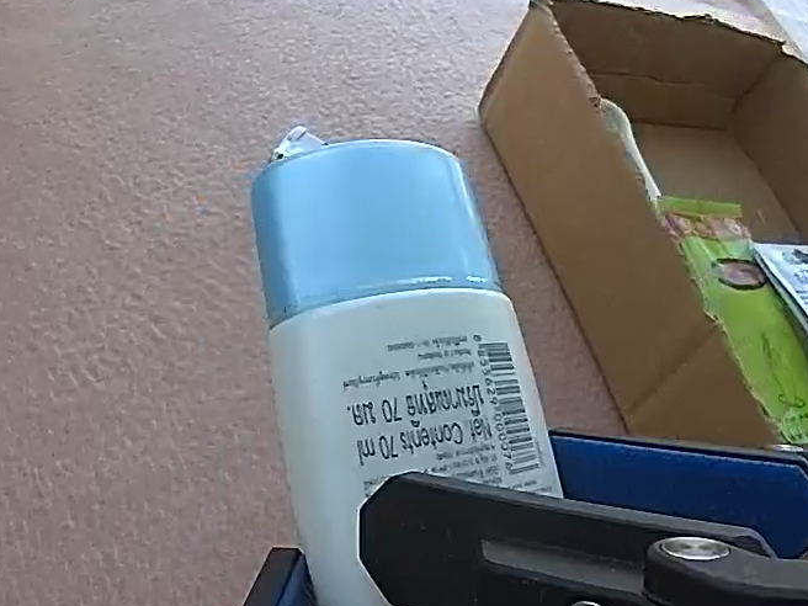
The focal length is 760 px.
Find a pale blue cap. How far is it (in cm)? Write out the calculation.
Position in the image: (356, 219)
Endpoints: (255, 232), (473, 198)
Apparent size = √((473 - 255)² + (232 - 198)²) = 221 px
True size ≈ 3.9 cm
Depth = focal length × true size / apparent size = 760 × 3.9 / 221 = 13.4 cm
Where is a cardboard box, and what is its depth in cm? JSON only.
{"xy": [732, 120], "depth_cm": 38.4}
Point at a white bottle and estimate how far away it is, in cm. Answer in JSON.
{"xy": [397, 347], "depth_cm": 11.9}
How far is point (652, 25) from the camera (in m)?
0.310
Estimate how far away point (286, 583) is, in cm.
11.2
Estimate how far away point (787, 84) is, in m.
0.352
